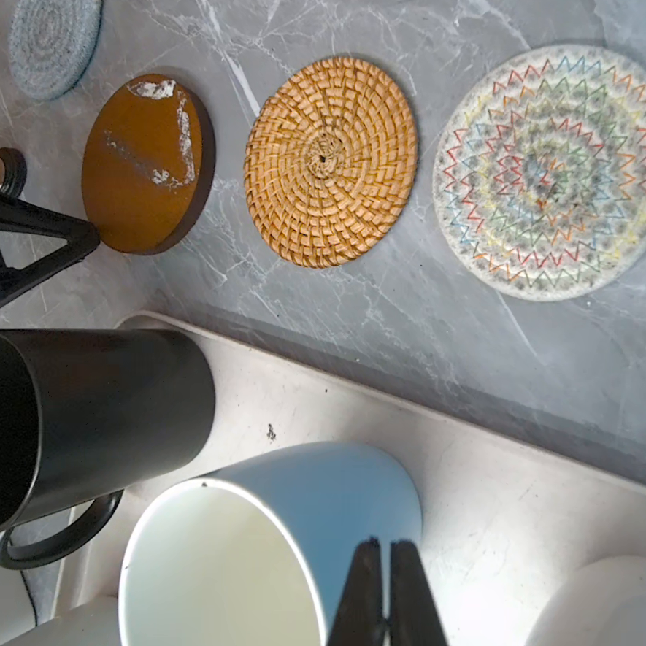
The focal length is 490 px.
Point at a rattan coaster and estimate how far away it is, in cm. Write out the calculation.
Pixel: (331, 149)
Edge pixels: (260, 232), (401, 92)
Size in the image = √((401 − 260)² + (232 − 92)²) = 199 px
True size ≈ 10.5 cm
Distance = focal length × true size / size in the image = 490 × 10.5 / 199 = 25.9 cm
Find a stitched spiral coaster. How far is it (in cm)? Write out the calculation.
Pixel: (554, 152)
Edge pixels: (521, 55), (587, 291)
Size in the image = √((587 − 521)² + (291 − 55)²) = 245 px
True size ≈ 10.6 cm
Distance = focal length × true size / size in the image = 490 × 10.6 / 245 = 21.2 cm
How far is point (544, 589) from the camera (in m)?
0.209
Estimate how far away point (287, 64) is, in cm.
28.7
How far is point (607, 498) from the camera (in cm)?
20.1
